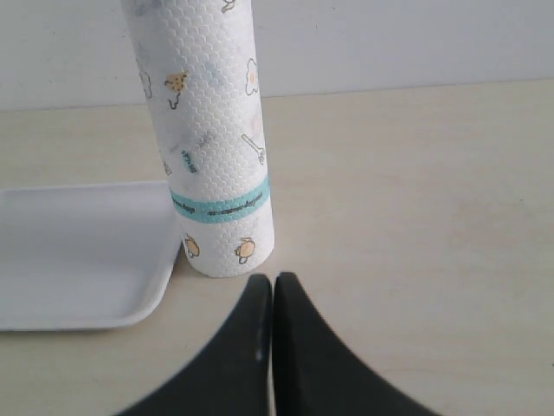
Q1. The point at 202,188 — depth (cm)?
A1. It's roughly 31.5cm from the lens.

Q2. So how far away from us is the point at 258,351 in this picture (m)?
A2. Around 0.078m.

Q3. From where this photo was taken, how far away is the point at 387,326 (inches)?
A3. About 12.1in.

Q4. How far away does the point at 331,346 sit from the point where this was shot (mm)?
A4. Around 81mm.

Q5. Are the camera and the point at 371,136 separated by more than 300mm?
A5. yes

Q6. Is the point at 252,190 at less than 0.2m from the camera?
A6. no

